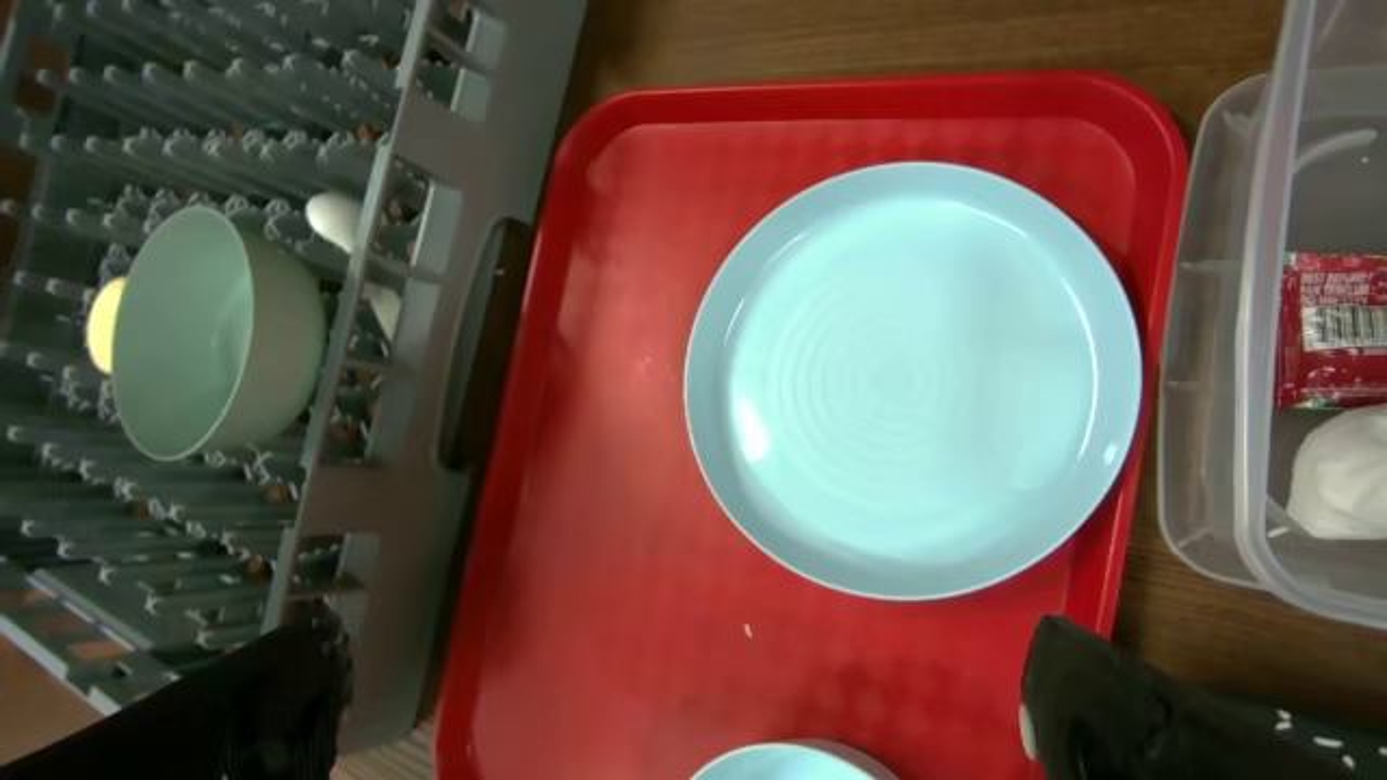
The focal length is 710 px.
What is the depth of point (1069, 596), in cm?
27.0
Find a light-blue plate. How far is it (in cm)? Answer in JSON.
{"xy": [913, 371], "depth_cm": 30.7}
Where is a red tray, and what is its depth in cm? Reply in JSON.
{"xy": [646, 653], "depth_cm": 34.5}
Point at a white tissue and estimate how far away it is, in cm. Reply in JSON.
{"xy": [1336, 508], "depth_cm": 21.7}
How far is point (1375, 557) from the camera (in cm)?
23.3
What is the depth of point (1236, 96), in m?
0.26
